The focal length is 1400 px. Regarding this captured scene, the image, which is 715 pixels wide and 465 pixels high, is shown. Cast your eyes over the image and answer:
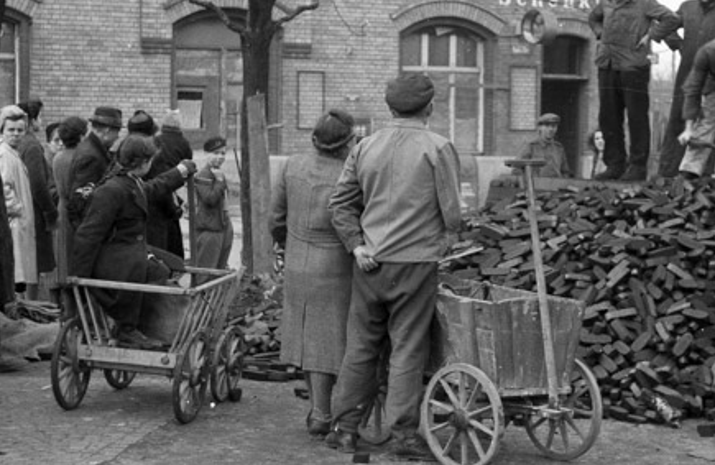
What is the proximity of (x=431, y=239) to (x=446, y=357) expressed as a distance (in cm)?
66

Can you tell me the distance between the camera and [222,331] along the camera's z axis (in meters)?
9.24

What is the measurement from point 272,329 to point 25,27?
14.0 metres

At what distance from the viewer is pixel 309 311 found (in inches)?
323

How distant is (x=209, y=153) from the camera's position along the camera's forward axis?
14362 mm

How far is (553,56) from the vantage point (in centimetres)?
2700

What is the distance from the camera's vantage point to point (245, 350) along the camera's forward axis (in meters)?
10.4

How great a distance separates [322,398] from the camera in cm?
841

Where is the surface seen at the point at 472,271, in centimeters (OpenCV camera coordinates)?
(94, 32, 1148)

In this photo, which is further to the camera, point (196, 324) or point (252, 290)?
point (252, 290)

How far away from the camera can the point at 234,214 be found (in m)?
25.6

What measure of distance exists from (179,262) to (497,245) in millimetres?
3452

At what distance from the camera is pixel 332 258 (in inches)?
323

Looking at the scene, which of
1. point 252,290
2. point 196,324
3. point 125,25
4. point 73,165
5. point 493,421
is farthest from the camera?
point 125,25

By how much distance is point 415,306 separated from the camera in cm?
772

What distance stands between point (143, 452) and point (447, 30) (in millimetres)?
19024

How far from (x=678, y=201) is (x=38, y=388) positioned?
17.4 ft

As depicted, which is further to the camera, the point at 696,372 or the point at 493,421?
the point at 696,372

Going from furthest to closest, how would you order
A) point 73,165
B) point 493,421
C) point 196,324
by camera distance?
point 73,165 → point 196,324 → point 493,421

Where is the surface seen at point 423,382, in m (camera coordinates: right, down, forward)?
(0.38, 0.85, 8.05)

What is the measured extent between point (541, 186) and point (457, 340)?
5845 millimetres

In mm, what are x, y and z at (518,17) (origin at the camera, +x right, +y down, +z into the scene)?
(3028, -4051, 26131)

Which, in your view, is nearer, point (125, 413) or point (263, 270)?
point (125, 413)
